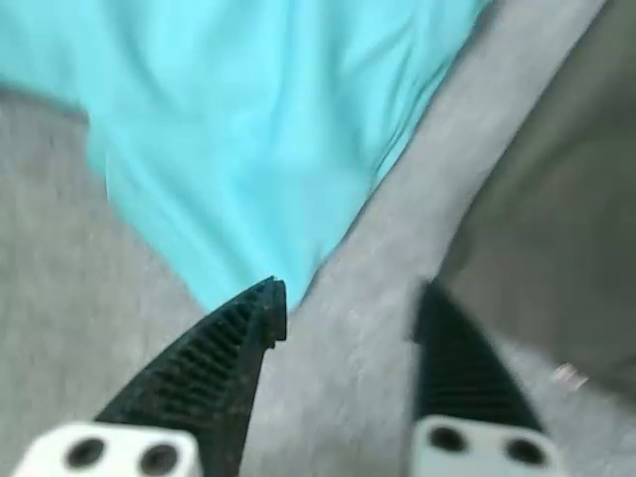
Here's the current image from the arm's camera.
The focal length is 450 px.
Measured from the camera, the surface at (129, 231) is 0.213 m away.
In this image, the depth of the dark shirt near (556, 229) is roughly 0.198 m.
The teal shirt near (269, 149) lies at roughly 0.203 m from the camera.
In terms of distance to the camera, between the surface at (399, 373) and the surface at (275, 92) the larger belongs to the surface at (399, 373).
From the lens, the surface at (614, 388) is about 0.219 m away.
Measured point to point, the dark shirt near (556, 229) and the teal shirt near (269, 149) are 0.131 m apart.
